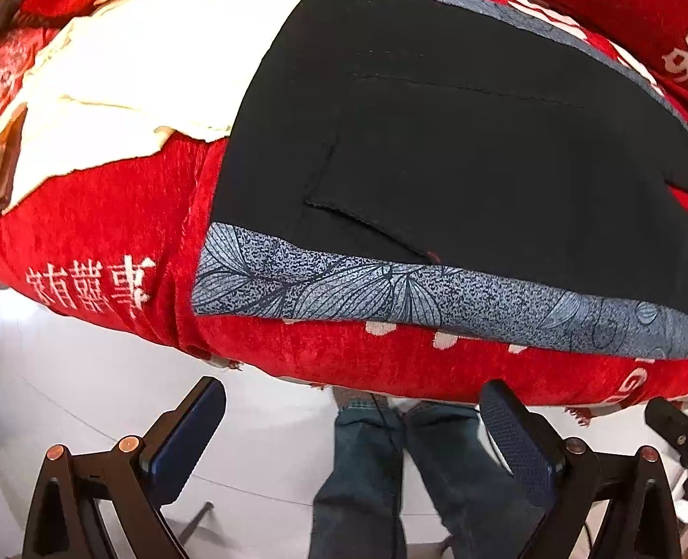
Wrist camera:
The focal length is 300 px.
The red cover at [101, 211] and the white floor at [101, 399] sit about 90 centimetres from each other.
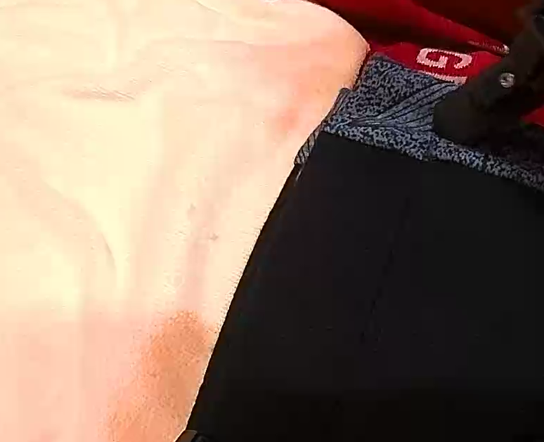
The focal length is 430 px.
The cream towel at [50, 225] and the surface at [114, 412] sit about 8 centimetres from each other.
